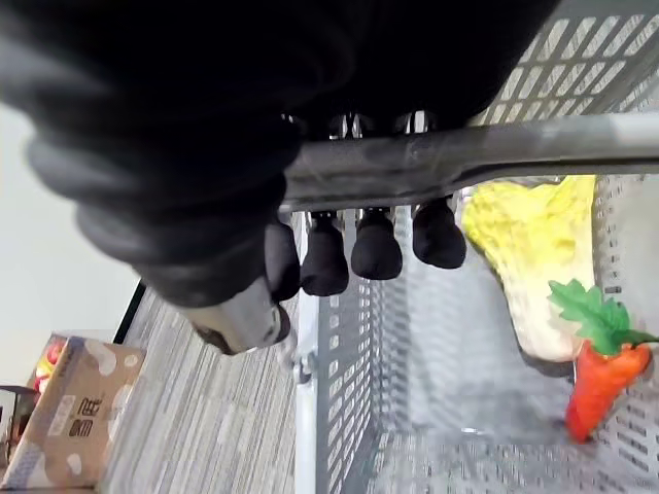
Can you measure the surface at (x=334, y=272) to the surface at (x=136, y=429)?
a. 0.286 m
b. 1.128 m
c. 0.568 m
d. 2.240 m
b
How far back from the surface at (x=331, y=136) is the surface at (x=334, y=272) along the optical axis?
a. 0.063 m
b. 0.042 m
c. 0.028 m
c
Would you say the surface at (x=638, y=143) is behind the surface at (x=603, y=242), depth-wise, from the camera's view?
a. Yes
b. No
b
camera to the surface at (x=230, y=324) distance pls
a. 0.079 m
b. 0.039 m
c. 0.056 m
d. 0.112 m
a
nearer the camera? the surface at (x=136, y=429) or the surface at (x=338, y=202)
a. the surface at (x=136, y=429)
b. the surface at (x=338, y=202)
b
